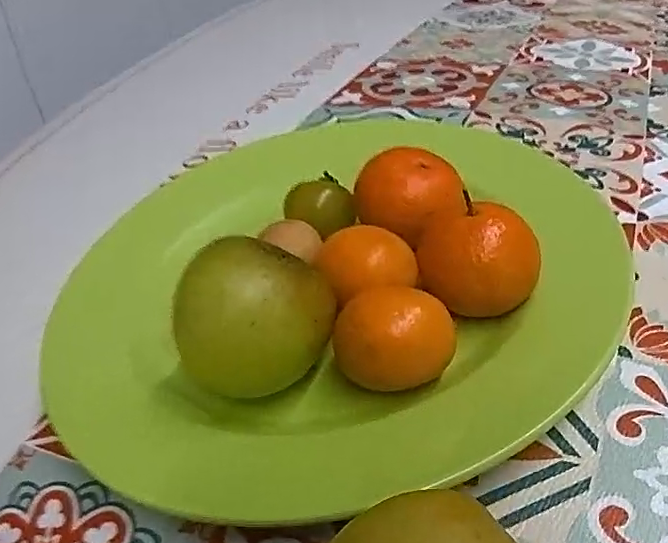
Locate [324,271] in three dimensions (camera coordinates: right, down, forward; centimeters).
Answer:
(-0.3, 0.0, 19.9)

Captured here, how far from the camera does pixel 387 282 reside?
7.53 inches

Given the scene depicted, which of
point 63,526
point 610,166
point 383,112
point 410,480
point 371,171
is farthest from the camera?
point 383,112

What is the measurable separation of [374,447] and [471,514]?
66 mm

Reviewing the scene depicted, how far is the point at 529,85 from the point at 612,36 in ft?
0.52

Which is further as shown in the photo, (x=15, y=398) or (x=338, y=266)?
(x=15, y=398)

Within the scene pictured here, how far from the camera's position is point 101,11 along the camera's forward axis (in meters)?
1.11

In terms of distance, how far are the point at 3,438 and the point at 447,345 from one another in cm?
17.6

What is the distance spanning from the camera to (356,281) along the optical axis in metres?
0.19

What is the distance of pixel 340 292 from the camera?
194 mm

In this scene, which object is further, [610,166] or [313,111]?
[313,111]

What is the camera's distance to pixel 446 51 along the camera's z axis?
45.8cm

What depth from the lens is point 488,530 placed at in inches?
3.63

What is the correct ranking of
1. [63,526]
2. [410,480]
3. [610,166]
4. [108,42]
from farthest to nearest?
[108,42] > [610,166] > [63,526] > [410,480]

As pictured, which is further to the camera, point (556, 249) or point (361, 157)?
point (361, 157)

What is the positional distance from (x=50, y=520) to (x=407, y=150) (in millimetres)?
184

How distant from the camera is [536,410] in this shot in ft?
0.50

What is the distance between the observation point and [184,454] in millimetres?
170

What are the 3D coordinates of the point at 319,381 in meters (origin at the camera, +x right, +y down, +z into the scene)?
(-0.005, 0.035, 0.196)

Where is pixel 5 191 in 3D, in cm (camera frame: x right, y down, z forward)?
(-25.2, -7.6, 42.8)

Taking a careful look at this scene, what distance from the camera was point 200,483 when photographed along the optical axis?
157mm

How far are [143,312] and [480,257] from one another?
0.433ft

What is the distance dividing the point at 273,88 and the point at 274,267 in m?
0.30
